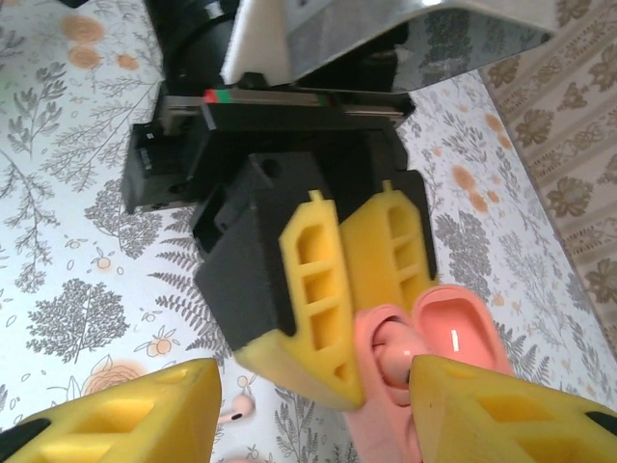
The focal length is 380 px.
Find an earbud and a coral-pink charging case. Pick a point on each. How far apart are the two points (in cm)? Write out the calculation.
Earbud: at (397, 341), depth ≈ 10.5 cm
Coral-pink charging case: at (450, 317), depth ≈ 10.9 cm
Gap in the image plane ≈ 1.7 cm
Depth gap = 10.9 - 10.5 = 0.4 cm
Straight-line distance = sqrt(gap in the image plane^2 + depth gap^2) = sqrt(1.7^2 + 0.4^2) = 1.7 cm
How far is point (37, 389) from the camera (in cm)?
24.5
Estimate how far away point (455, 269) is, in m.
0.45
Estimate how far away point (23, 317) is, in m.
0.26
